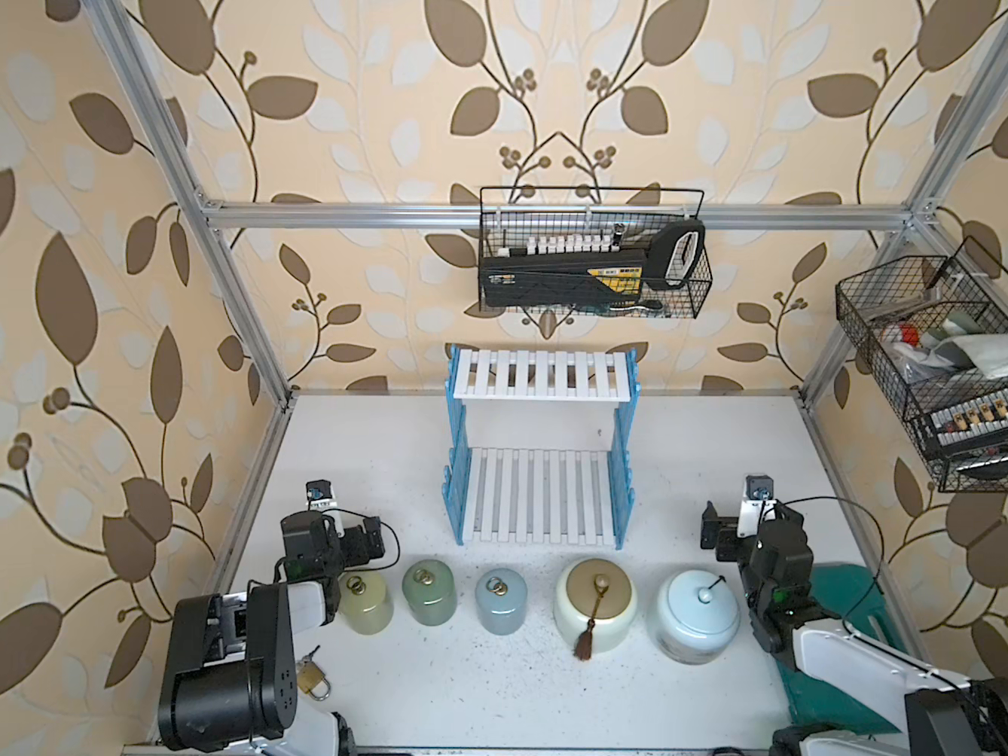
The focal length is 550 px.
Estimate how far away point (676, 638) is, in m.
0.799
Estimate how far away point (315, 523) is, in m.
0.756
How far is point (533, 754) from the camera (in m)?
0.777
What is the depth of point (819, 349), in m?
1.169
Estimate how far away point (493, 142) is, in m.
0.852
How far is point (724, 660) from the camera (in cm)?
86.3
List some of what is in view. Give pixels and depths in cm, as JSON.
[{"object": "white socket bit rail", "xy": [536, 246], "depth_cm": 84.5}, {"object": "black and yellow tool case", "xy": [672, 261], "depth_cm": 88.4}]
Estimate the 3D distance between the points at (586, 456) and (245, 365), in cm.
71.8
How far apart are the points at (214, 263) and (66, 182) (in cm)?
30.0
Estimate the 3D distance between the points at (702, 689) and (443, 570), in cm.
43.6
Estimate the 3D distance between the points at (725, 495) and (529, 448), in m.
0.389
